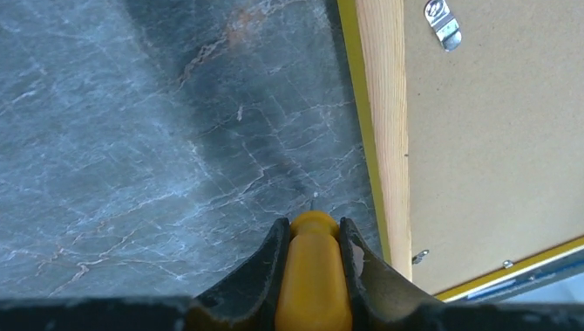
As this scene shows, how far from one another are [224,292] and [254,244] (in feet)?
0.492

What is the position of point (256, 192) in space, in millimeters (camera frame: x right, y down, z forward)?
(-17, 14, 190)

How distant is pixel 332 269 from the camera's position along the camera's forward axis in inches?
3.55

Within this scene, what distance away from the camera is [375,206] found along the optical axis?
215mm

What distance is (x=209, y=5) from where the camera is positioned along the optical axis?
0.387ft

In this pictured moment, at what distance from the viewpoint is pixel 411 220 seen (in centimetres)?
24.2

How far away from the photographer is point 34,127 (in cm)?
13.4

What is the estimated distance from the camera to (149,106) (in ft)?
0.457

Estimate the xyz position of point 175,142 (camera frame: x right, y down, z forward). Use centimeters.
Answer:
(-4.6, -0.9, 15.4)

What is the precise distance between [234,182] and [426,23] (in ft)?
0.352

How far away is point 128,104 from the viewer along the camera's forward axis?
136mm

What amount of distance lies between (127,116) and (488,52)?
14.4cm

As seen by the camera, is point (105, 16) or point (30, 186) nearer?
point (105, 16)

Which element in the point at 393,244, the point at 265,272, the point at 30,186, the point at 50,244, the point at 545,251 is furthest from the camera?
the point at 545,251

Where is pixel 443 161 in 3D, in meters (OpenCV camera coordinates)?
(0.083, -0.002, 0.201)

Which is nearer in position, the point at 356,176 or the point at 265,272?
the point at 265,272

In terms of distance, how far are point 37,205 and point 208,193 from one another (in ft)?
0.224

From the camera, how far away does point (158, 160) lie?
159mm

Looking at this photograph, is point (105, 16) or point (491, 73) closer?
point (105, 16)

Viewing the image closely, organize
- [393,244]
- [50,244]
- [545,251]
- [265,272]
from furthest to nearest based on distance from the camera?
[545,251], [393,244], [50,244], [265,272]

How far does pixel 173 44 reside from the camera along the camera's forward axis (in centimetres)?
12.4

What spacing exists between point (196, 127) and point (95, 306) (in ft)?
0.396

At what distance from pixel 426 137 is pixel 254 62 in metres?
0.097
